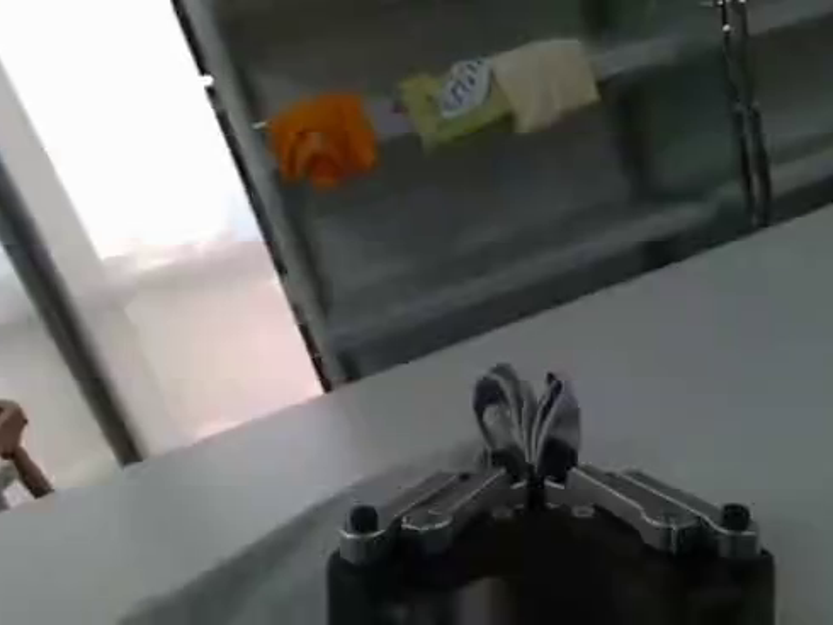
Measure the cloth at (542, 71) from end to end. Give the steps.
True size ≈ 15.9 cm
Opposite edges: (533, 42), (558, 120)
Size in the image = sqrt((558 - 533)^2 + (120 - 42)^2) = 82 px
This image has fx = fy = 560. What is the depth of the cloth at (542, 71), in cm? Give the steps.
Depth = focal length * true size / size in the image = 560 * 15.9 / 82 = 108.6 cm
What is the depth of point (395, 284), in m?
1.38
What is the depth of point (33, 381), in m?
1.55
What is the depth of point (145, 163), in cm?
147.4
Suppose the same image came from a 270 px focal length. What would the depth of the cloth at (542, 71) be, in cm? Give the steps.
Depth = focal length * true size / size in the image = 270 * 15.9 / 82 = 52.4 cm
